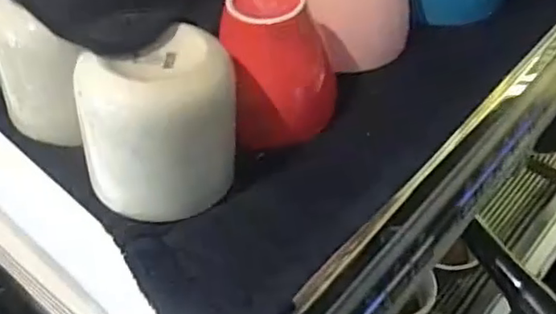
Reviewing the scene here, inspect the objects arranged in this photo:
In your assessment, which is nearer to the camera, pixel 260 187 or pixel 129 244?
pixel 129 244

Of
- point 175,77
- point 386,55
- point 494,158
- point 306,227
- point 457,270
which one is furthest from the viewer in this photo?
point 457,270

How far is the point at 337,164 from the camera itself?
0.367 m

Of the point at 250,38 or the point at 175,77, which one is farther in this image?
the point at 250,38

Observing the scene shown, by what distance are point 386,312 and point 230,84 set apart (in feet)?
0.653

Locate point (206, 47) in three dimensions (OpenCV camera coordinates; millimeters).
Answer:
(-38, -57, 320)

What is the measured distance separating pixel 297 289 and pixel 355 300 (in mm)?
72

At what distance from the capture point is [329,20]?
0.403 meters

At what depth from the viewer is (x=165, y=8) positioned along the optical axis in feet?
1.209

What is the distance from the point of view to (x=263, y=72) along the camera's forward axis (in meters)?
0.359

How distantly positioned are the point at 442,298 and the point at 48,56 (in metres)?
0.493

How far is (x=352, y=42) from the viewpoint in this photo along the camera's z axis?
40.9cm

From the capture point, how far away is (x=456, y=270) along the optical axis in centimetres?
66.1

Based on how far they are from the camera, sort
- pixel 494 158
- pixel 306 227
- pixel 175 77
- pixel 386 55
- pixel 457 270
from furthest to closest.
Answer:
pixel 457 270 → pixel 494 158 → pixel 386 55 → pixel 306 227 → pixel 175 77

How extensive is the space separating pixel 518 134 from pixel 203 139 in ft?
0.990

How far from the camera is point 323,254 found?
1.105ft

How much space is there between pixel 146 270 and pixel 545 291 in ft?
1.182

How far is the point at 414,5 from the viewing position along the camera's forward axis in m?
0.452

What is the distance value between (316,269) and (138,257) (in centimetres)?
9.5

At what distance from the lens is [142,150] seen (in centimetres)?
30.7

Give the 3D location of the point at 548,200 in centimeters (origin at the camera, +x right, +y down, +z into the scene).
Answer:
(34.1, 5.4, 77.7)

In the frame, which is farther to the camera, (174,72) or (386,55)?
(386,55)

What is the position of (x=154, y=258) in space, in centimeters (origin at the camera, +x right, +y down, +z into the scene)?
(-6.5, 5.3, 31.9)
